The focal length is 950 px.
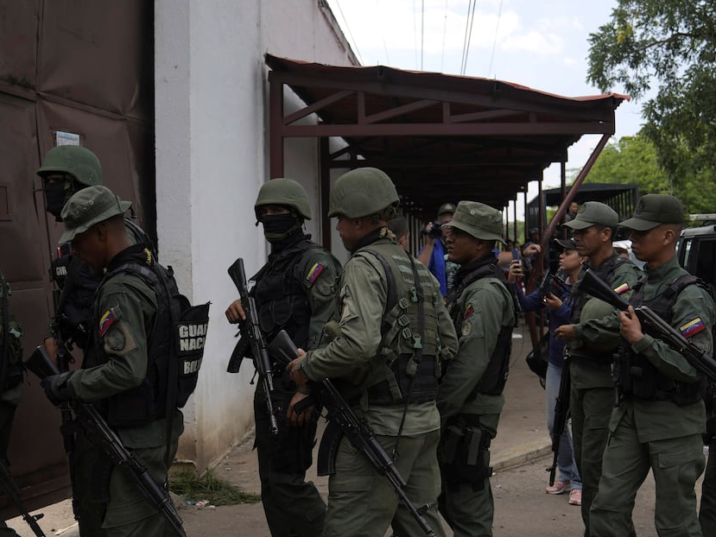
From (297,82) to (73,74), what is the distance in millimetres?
3133

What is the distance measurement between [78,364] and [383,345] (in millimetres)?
2375

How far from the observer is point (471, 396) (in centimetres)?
419

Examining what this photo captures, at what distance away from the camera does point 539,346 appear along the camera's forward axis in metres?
6.62

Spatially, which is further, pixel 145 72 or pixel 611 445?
pixel 145 72

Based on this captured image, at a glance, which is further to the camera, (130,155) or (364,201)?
(130,155)

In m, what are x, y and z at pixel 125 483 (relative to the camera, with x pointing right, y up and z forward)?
(-0.83, -0.77, 3.37)

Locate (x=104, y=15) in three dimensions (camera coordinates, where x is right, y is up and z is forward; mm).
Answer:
(-1534, 1530, 5854)

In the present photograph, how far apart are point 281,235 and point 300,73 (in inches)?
170

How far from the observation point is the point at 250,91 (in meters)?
7.94

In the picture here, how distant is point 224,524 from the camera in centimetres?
550

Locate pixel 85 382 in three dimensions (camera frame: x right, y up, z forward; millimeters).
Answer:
(-936, -396, 3276)

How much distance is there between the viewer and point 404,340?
11.6 ft

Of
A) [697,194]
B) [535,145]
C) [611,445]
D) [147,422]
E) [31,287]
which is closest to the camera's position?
[147,422]

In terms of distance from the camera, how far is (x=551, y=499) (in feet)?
20.4

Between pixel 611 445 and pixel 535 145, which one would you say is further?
pixel 535 145

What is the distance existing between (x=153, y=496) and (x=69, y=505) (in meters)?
2.47

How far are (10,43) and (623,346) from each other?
132 inches

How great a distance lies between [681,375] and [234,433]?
4264 millimetres

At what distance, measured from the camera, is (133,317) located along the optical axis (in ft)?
10.9

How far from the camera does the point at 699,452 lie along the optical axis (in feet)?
13.3

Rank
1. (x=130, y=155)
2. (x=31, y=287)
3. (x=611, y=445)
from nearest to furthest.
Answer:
(x=611, y=445) → (x=31, y=287) → (x=130, y=155)

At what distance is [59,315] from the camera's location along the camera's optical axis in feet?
12.6
